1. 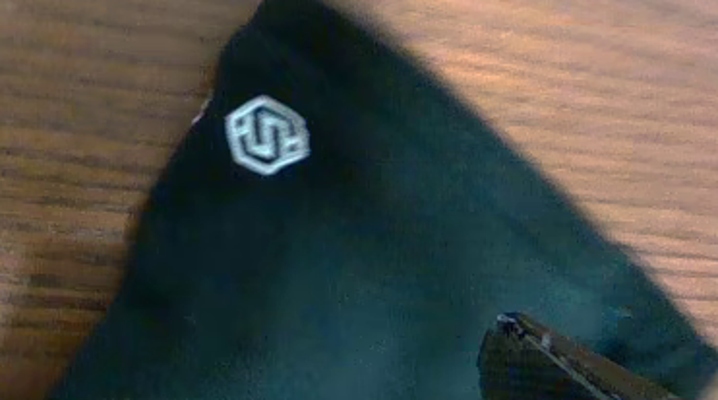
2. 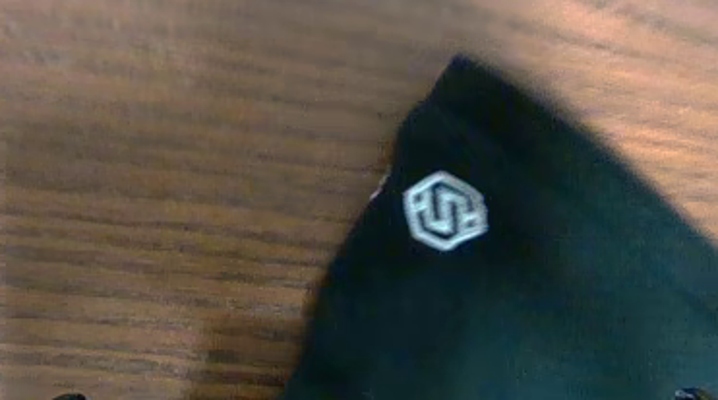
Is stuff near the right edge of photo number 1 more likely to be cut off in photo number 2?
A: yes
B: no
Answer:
A: yes
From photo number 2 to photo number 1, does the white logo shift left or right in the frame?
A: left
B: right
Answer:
A: left
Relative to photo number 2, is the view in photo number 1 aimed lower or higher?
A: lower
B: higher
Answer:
A: lower
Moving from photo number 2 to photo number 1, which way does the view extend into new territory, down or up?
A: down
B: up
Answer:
A: down
